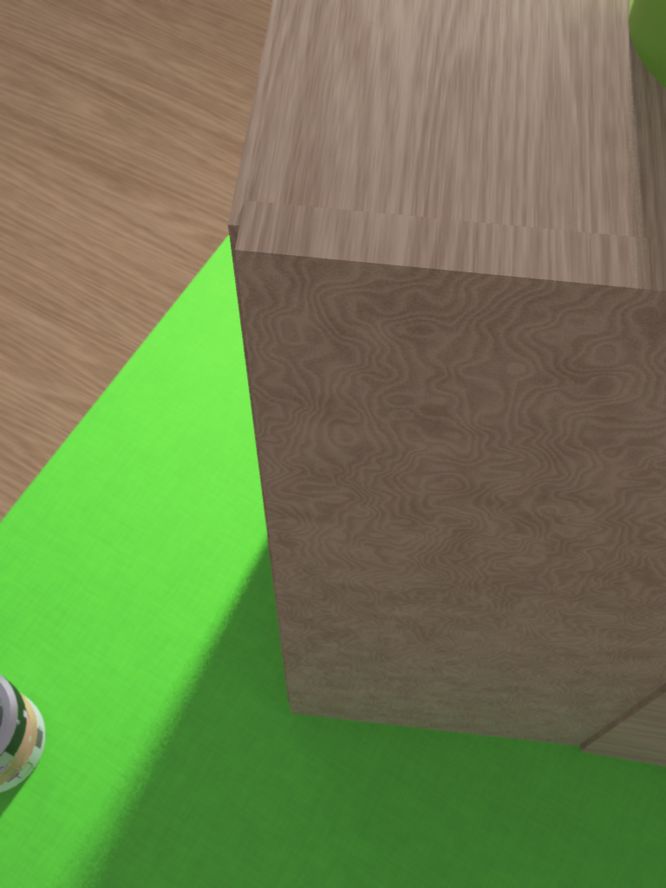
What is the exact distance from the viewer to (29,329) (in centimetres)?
179.5

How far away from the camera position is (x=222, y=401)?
0.972m

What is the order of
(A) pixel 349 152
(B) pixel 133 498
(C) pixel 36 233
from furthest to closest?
(C) pixel 36 233 → (B) pixel 133 498 → (A) pixel 349 152

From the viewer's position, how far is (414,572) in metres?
0.484

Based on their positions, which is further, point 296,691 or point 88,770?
point 88,770

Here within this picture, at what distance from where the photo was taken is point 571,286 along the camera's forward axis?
26.6 cm

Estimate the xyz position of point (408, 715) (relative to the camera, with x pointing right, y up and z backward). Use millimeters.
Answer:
(62, -224, -789)

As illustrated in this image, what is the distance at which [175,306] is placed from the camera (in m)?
1.024

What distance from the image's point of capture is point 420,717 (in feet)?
2.593

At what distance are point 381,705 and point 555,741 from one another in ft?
0.539

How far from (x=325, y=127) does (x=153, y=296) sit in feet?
5.224

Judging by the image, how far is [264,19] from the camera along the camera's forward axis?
7.172ft

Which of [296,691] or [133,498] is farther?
[133,498]

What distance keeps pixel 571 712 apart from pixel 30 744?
0.433 m

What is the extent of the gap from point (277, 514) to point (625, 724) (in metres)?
0.405

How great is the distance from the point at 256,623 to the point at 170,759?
0.137 meters

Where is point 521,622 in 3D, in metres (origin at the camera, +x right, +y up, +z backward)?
(0.106, -0.100, -0.536)

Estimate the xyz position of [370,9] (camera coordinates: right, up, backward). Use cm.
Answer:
(1.2, 14.2, -31.3)

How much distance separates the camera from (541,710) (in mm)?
722

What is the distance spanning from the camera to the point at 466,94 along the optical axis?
0.973 ft

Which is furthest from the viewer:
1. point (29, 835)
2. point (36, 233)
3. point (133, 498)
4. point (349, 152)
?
point (36, 233)

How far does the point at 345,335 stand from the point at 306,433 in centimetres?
7.0

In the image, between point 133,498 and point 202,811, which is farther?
point 133,498
